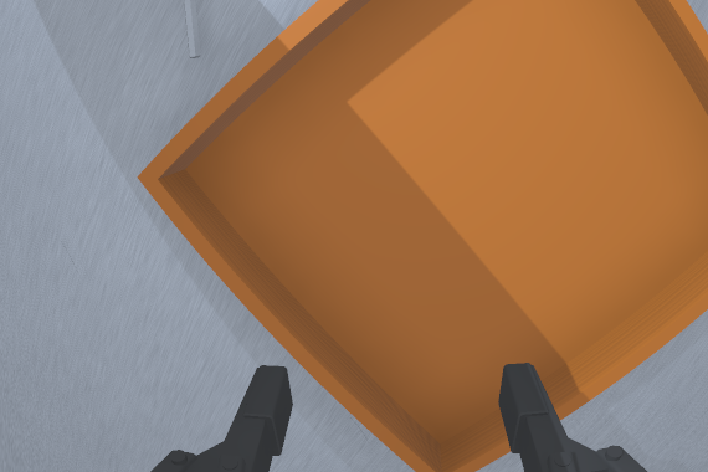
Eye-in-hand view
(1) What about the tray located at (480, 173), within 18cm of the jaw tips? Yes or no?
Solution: Yes
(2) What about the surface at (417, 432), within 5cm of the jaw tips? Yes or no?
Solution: No
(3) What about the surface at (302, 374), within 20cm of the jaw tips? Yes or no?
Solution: Yes
